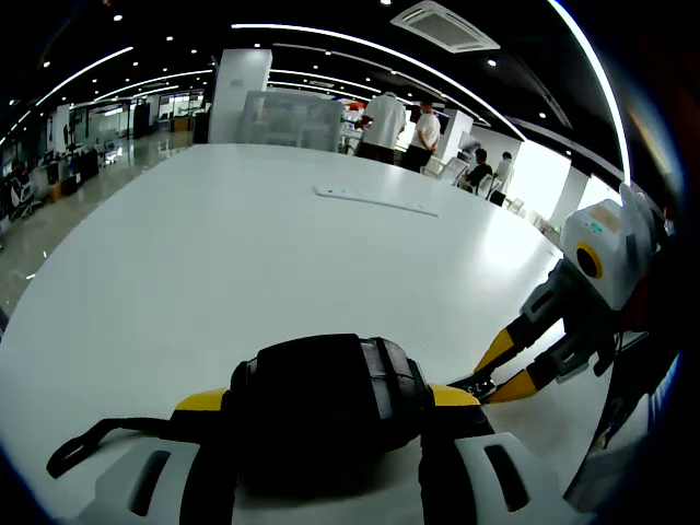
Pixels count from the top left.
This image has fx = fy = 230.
**Please report how much more distance separates the camera from pixel (240,93) than from the black tape measure case @ (326,407). Use cm.**
308.5 cm

**Camera distance of pixel (181,249)? Use cm.**
21.3 cm

**How much farther from the camera is pixel (479,133) than pixel (399,335)? Use cm.**
463.5 cm

**Of pixel (266,190) and pixel (473,142), which sits deeper in the scene?**
Pixel (473,142)

**Depth to pixel (252,353), please. Use cm.**
15.0 cm

